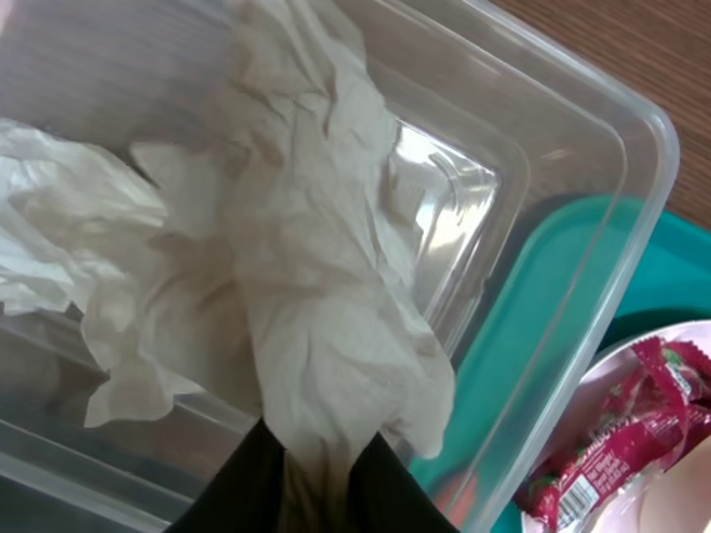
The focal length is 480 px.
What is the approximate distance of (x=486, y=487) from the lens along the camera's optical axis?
6.31 inches

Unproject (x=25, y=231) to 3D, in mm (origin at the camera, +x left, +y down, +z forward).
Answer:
(118, -12, 162)

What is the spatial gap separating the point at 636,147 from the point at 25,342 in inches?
10.58

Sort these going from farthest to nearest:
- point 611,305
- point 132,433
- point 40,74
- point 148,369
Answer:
point 132,433, point 40,74, point 148,369, point 611,305

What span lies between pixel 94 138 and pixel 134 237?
0.062 metres

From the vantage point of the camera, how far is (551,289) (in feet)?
0.848

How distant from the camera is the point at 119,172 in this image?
20.3 cm

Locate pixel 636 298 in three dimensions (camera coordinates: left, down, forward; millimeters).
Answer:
(-150, 17, 269)

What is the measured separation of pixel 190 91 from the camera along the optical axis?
223 millimetres

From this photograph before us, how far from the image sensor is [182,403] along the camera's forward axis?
238mm

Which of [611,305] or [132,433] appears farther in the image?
[132,433]

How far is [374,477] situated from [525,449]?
10.1 centimetres

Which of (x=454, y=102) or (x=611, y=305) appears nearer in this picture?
(x=611, y=305)

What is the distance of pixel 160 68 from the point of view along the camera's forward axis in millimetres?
220

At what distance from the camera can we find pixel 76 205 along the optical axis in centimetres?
19.5

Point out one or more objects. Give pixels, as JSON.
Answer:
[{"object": "napkin", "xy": [316, 295]}]

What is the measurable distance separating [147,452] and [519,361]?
0.657ft

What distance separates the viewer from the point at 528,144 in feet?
0.814
